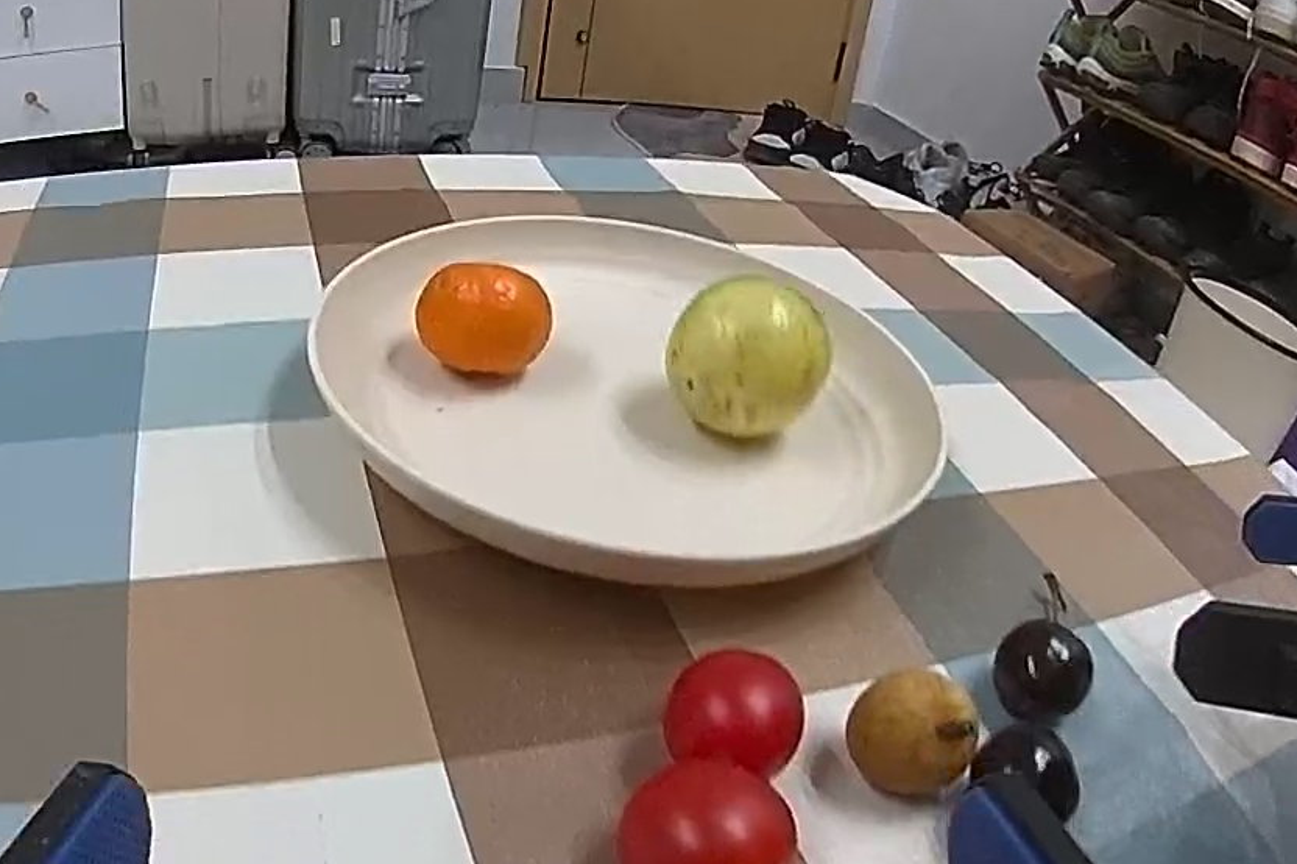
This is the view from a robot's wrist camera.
Toward the cream plate at (577,463), the dark cherry-like fruit at (1020,744) must move in the image in this vertical direction: up.
Pushing the dark cherry-like fruit at (1020,744) to the cream plate at (577,463) moves it, in depth from the camera, farther
the cream plate at (577,463) is the destination; in depth from the camera, the red tomato at (708,836) goes farther
Against the red tomato at (708,836), in depth from the camera, the yellow-green fruit at (750,350) is farther.
Left/right direction to push the cream plate at (577,463) to the dark cherry-like fruit at (1020,744): right.
Left/right direction to push the dark cherry-like fruit at (1020,744) to the yellow-green fruit at (750,350): left.
Vertical direction in the photo, the dark cherry-like fruit at (1020,744) to the yellow-green fruit at (750,350): up.
Toward the red tomato at (708,836), the cream plate at (577,463) must move in the image in this vertical direction: down.
